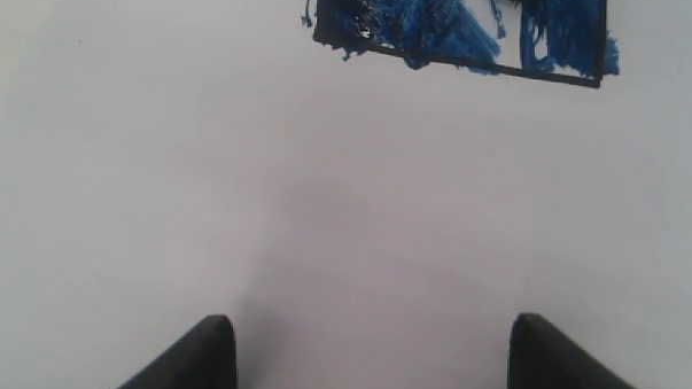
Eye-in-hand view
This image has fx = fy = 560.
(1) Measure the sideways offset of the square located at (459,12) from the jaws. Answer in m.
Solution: right 0.026 meters
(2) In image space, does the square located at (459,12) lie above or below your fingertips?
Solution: above
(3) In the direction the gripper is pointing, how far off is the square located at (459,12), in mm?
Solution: 72 millimeters
